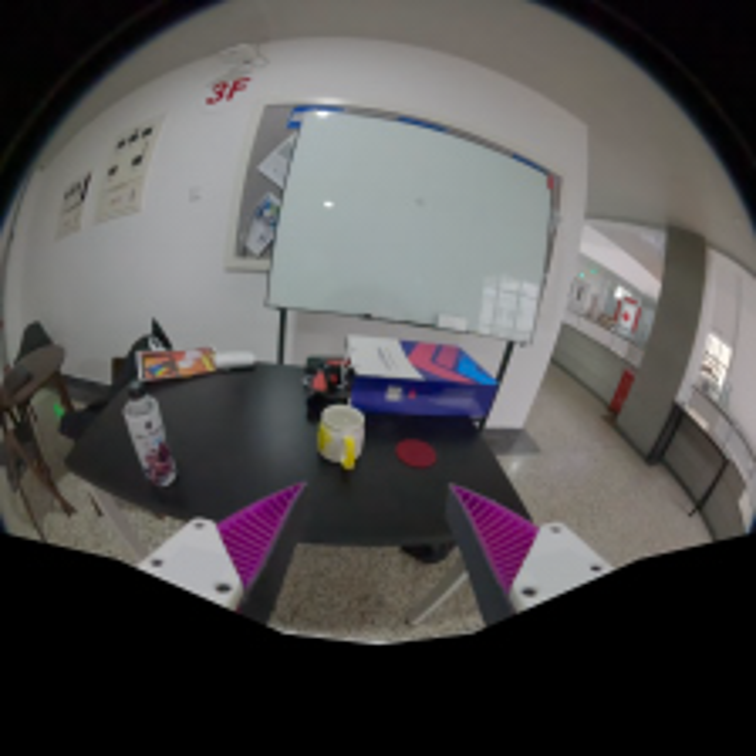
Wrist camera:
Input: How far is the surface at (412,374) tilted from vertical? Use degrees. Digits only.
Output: 86
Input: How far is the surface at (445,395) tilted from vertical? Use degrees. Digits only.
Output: 1
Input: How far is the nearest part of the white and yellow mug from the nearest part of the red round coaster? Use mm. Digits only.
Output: 94
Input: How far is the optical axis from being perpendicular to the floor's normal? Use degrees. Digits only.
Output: 24
